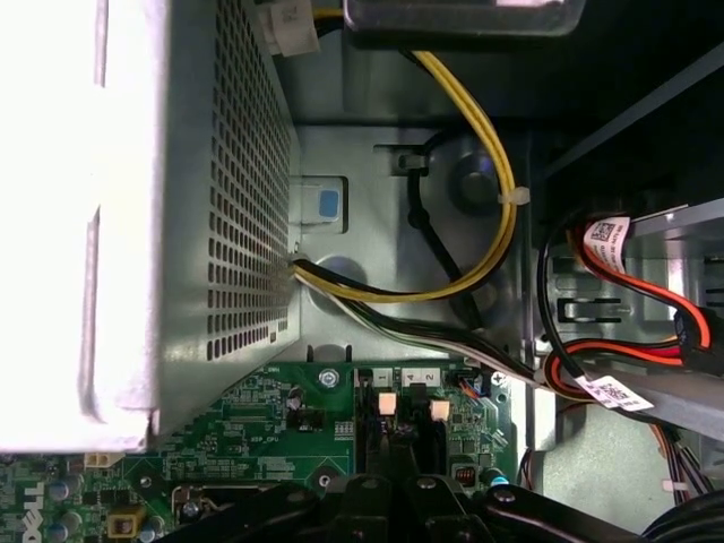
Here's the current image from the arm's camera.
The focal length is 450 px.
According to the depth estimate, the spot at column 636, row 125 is 13.7 cm from the camera.
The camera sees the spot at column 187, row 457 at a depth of 18.8 cm.
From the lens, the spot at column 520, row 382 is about 20.2 cm away.
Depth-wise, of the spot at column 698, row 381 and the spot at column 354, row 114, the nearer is the spot at column 698, row 381.
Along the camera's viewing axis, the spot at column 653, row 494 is 20.9 cm out.
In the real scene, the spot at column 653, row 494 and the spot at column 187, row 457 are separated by 21.4 cm, point to point.
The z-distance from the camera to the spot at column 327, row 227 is 20.7 cm.
